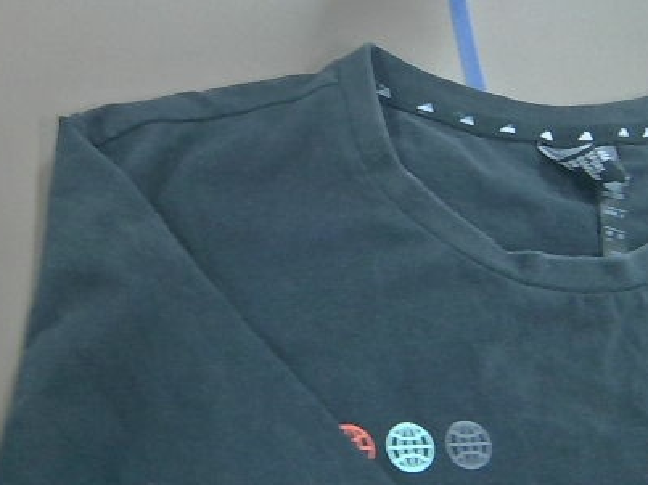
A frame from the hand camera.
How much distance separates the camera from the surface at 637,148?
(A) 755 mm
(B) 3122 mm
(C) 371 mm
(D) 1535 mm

C

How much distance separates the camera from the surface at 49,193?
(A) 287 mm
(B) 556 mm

A

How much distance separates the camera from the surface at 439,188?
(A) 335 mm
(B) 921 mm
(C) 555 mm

A

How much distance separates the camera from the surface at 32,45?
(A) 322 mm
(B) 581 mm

A

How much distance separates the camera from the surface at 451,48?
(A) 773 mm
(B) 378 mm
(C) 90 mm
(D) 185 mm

B

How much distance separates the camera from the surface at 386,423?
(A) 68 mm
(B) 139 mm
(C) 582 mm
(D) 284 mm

D

